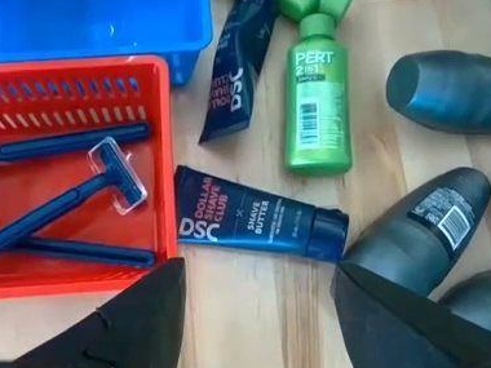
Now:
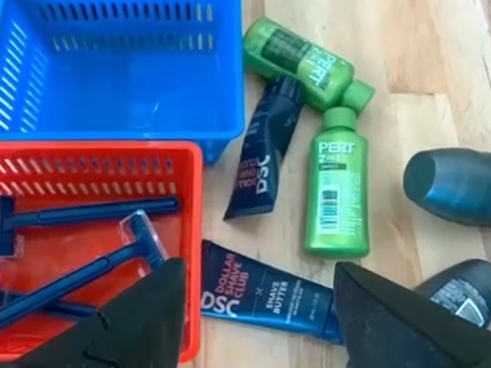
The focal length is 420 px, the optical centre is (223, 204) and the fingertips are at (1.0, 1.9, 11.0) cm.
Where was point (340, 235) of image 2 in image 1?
[321, 149]
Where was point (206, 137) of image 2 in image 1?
[172, 50]
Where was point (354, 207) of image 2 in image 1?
[335, 119]
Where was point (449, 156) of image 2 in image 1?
[434, 60]
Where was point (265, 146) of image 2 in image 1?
[237, 59]
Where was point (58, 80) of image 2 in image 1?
[7, 2]
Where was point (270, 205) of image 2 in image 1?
[246, 121]
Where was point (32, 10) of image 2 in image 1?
out of view
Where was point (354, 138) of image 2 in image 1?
[333, 47]
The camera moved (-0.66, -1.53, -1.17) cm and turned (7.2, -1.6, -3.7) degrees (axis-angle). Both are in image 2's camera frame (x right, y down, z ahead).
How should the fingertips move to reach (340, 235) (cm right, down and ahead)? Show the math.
Match in image 1: (321, 149)
Lens distortion: small
Corrected for the turn = (321, 149) rotated by (-7.2, 1.6, 3.7) degrees = (334, 209)
Parallax in y = 209 - 235 = -26 px
Pixels from centre = 209 - 204 = 5 px
Depth = (focal length · move down - pixels from centre · move ahead) / parallax = (420 · (-1.53) - 5 · (-1.17)) / (-26) = (-642.6 - (-5.85)) / (-26) = -636.75 / (-26) = 24.5 cm
Right of the camera = (x - centre x) · depth / focal length = (340 - 223) · 24.5 / 420 = 6.8 cm
Down from the camera = (y - centre y) · depth / focal length = (235 - 204) · 24.5 / 420 = 1.8 cm
Offset = (right, down, depth) - fingertips = (6.8, 1.8, 24.5) - (1.0, 1.9, 11.0) = (5.8, -0.1, 13.5) cm
Between the fingers? no
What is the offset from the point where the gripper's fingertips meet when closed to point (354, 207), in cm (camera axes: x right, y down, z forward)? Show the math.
Match in image 1: (335, 119)
Lens distortion: small
Corrected for the turn = (335, 119) rotated by (-7.2, 1.6, 3.7) degrees = (349, 180)
Parallax in y = 180 - 207 = -27 px
Pixels from centre = 180 - 204 = -24 px
Depth = (focal length · move down - pixels from centre · move ahead) / parallax = (420 · (-1.53) - (-24) · (-1.17)) / (-27) = (-642.6 - 28.08) / (-27) = -670.68 / (-27) = 24.8 cm
Right of the camera = (x - centre x) · depth / focal length = (354 - 223) · 24.8 / 420 = 7.7 cm
Down from the camera = (y - centre y) · depth / focal length = (207 - 204) · 24.8 / 420 = 0.2 cm
Offset = (right, down, depth) - fingertips = (7.7, 0.2, 24.8) - (1.0, 1.9, 11.0) = (6.7, -1.7, 13.8) cm
Between the fingers? no
